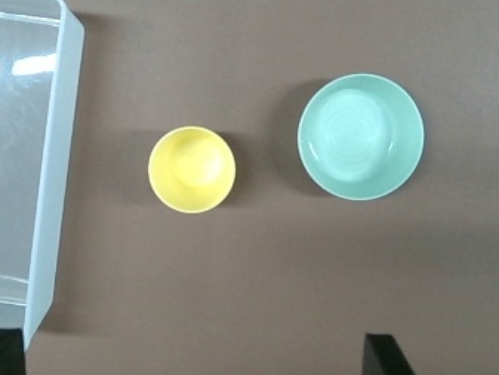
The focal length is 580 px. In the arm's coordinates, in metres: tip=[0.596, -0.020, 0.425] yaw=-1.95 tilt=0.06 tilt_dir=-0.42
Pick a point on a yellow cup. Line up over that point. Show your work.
Yellow cup: at (191, 169)
Spot straight below the gripper: (220, 198)
Error right in the image ≈ -0.030 m
Error up in the image ≈ 0.027 m
Image right, in the arm's axes = (cos(yaw), sin(yaw)) = (cos(-1.95), sin(-1.95)) = (-0.370, -0.929)
Image up, in the arm's axes = (-sin(yaw), cos(yaw)) = (0.929, -0.370)
Move = error right × image right + error up × image up = -0.030 × (-0.370, -0.929) + 0.027 × (0.929, -0.370) = (0.036, 0.018) m
Target = tip + move = (0.596, -0.020) + (0.036, 0.018) = (0.632, -0.002) m
Distance to move = √(0.036² + 0.018²) = 0.040 m
Lined up before moving (within 0.02 m)? 0.040 ≥ 0.02, so no
